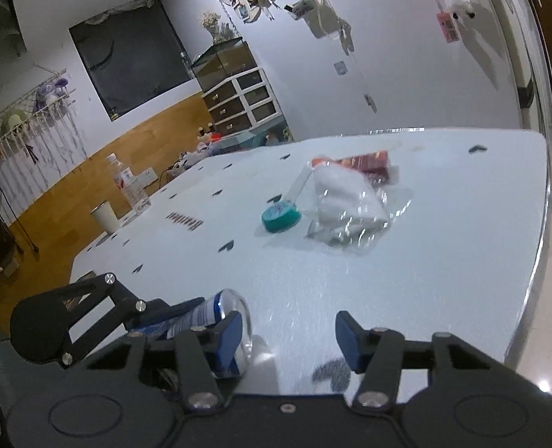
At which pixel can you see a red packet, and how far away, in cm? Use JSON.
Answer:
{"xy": [366, 162], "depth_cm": 35.2}

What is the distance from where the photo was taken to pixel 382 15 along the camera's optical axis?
0.750 meters

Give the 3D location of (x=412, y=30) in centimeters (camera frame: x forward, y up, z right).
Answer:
(71.5, 64.7, 42.9)

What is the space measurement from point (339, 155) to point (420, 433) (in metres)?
0.494

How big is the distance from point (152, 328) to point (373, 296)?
0.158m

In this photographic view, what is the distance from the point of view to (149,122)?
5.132 ft

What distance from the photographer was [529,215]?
0.176m

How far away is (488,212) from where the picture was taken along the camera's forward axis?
20.7cm

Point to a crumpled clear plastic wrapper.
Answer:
(354, 205)

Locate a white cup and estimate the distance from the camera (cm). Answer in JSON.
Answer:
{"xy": [105, 219], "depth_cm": 86.1}

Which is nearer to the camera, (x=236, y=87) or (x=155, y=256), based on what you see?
(x=155, y=256)

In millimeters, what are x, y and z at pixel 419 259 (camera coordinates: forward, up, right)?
(206, -27, 112)

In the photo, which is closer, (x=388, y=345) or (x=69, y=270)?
(x=388, y=345)

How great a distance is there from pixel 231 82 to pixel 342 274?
50.58 inches

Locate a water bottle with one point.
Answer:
[130, 186]

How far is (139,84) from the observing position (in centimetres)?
153.3

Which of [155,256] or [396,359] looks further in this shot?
[155,256]

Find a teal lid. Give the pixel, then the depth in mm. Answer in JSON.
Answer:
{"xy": [280, 219], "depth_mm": 352}

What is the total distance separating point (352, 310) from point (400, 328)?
4.2 centimetres

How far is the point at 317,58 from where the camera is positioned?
1.079 metres

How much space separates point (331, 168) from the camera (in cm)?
31.1

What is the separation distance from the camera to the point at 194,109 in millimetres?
1711
